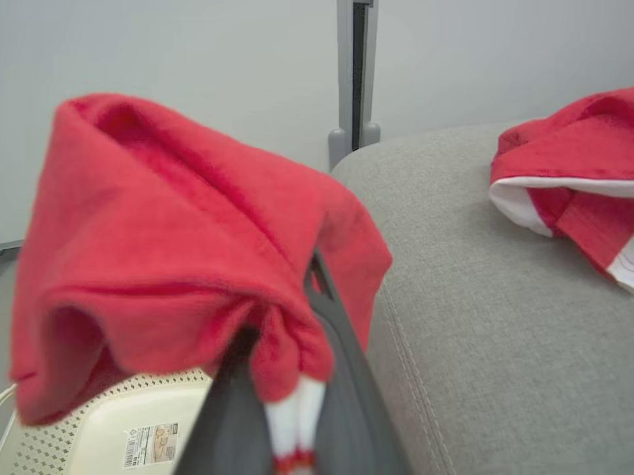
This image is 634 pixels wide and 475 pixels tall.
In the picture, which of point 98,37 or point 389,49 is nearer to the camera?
point 98,37

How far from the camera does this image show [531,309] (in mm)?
227

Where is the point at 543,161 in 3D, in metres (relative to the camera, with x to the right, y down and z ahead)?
(0.157, -0.053, 0.229)

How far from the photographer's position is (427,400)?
0.695 feet

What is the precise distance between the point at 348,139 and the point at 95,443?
753 millimetres

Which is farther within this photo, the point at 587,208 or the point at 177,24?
the point at 177,24

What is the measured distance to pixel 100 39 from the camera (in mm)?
531

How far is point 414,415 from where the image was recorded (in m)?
0.213

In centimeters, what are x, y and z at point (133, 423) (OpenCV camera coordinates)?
(-30.3, 30.7, 50.5)

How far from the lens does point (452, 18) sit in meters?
0.613

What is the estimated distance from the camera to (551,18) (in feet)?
2.084

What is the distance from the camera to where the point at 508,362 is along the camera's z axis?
0.207m

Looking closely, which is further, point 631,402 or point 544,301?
point 544,301

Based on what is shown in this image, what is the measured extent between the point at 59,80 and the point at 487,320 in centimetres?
77.0

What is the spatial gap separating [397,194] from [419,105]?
47.4 centimetres

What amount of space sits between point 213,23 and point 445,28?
43.8cm

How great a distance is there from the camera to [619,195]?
203 millimetres
